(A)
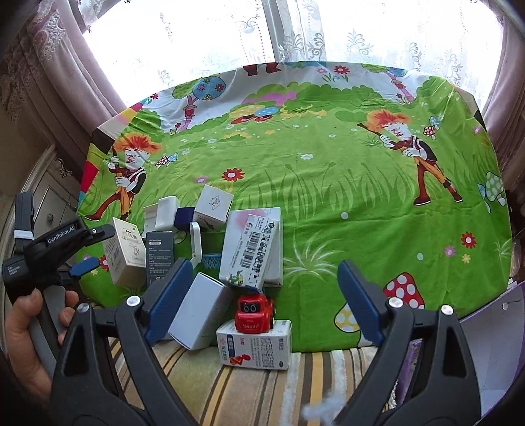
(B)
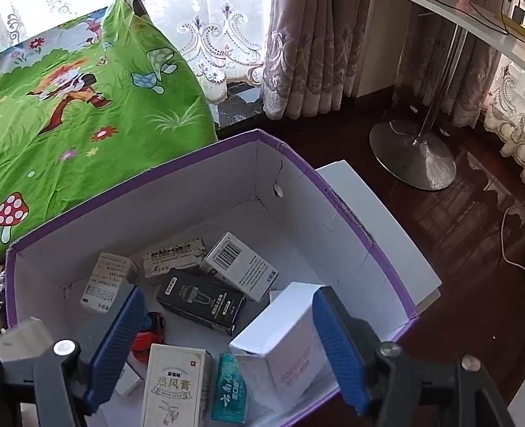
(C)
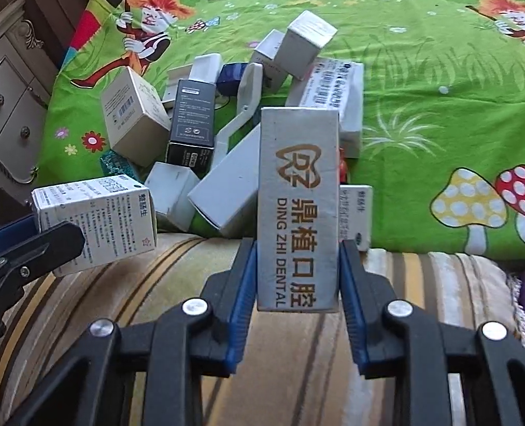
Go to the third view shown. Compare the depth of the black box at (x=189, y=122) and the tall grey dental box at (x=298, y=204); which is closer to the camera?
The tall grey dental box
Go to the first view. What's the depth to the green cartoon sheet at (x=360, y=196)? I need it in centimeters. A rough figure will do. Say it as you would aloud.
Twenty-six centimetres
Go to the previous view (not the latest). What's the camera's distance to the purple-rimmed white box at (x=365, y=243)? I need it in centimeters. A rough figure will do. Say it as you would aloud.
Twenty-four centimetres
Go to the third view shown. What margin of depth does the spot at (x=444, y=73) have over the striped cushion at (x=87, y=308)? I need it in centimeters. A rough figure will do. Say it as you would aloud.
Nine centimetres
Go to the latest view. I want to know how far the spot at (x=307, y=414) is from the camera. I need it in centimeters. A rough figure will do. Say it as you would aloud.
Eleven centimetres
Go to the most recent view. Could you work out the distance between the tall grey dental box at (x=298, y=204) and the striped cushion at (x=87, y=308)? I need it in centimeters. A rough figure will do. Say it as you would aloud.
Sixteen centimetres
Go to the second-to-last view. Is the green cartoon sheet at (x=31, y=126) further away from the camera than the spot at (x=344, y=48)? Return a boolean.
False
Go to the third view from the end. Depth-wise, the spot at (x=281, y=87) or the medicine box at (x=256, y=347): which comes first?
The medicine box at (x=256, y=347)
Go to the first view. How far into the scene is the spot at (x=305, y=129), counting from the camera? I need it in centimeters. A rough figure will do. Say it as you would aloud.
Thirty-seven centimetres
